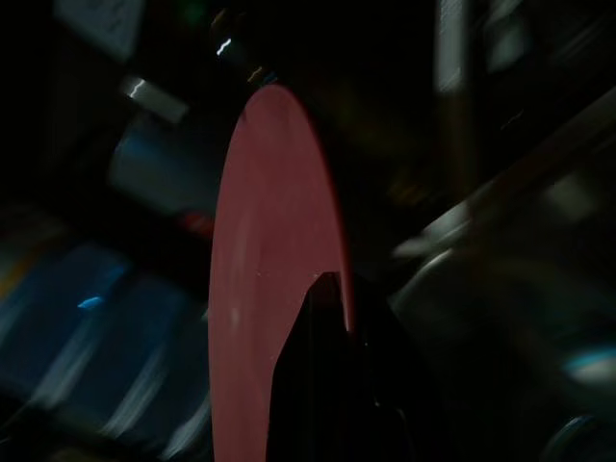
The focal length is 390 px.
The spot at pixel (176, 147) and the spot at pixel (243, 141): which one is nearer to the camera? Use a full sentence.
Between the spot at pixel (176, 147) and the spot at pixel (243, 141), the one closer to the camera is the spot at pixel (243, 141).
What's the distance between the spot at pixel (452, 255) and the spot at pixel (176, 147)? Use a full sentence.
Between the spot at pixel (452, 255) and the spot at pixel (176, 147), the distance is 0.251 m.
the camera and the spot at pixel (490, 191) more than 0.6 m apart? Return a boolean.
False
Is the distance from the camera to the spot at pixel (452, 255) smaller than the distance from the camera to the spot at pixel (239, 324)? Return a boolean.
False
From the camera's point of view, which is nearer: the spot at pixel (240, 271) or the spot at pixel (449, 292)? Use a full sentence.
Of the spot at pixel (240, 271) and the spot at pixel (449, 292), nearest the camera position is the spot at pixel (240, 271).
